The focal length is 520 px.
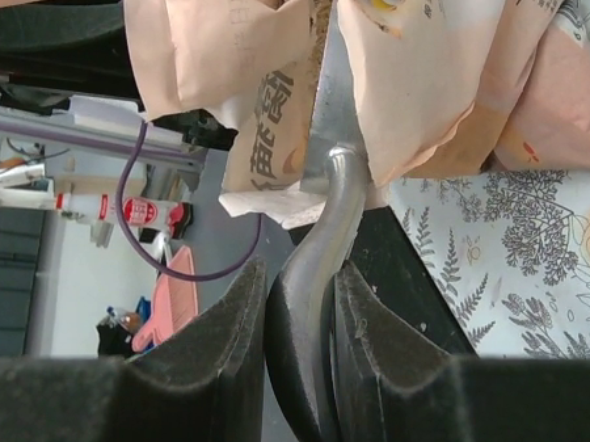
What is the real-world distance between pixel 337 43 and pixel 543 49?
5.15 inches

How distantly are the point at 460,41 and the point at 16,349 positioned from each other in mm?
2532

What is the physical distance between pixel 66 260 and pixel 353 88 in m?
2.828

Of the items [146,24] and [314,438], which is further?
[146,24]

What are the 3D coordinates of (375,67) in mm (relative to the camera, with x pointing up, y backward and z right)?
(48, -160, 25)

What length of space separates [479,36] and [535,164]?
0.088 metres

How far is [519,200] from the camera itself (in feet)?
0.955

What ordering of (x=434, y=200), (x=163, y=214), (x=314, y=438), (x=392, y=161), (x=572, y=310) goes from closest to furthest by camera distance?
(x=314, y=438) → (x=392, y=161) → (x=572, y=310) → (x=434, y=200) → (x=163, y=214)

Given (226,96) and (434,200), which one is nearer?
(226,96)

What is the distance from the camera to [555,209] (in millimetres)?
270

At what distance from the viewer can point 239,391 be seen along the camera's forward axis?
2.41 inches

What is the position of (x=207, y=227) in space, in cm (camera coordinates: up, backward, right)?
(-1.0, -79.8, -13.4)

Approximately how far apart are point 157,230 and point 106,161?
0.183m

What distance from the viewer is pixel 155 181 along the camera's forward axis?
1.044m

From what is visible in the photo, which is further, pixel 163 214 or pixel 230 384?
pixel 163 214

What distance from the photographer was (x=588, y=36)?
0.265m

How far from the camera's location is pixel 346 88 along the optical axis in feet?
0.529

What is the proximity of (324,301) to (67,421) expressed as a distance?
0.093m

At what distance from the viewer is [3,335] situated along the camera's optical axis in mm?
2295

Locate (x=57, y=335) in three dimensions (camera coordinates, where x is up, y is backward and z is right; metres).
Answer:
(-0.524, -2.405, -1.094)

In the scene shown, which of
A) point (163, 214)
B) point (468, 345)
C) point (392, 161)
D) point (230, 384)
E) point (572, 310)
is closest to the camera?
point (230, 384)

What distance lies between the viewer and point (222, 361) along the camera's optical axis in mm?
77

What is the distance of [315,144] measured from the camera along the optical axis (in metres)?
0.168
